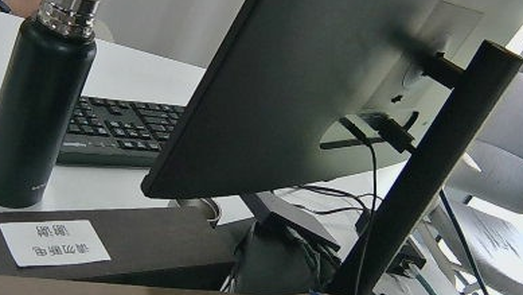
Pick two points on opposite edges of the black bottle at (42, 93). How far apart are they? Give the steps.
Physical size ~ 6.6 cm
Endpoints: (2, 80), (74, 104)
Size in pixels = sqrt((74 - 2)**2 + (104 - 80)**2) = 76 px
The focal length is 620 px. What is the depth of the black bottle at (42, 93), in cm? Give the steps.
Distance from the camera = focal length * physical size / size in pixels = 620 * 6.6 / 76 = 53.8 cm
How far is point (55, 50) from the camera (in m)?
0.541
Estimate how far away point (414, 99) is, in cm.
66.2
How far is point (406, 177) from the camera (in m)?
0.609
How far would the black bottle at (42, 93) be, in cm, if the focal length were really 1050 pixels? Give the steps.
Distance from the camera = focal length * physical size / size in pixels = 1050 * 6.6 / 76 = 91.2 cm
